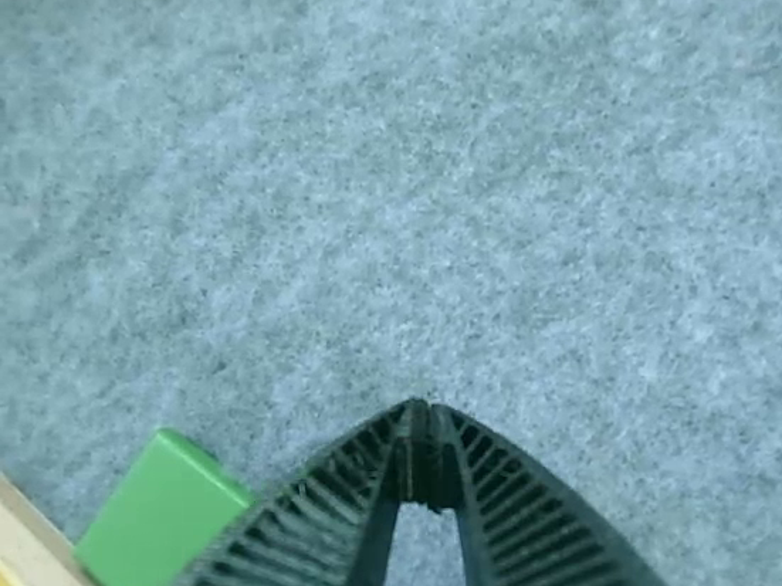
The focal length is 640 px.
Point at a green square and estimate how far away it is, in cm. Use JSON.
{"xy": [158, 514], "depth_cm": 14.9}
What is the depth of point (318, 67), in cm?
18.2
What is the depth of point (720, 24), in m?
0.161
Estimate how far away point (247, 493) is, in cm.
15.0
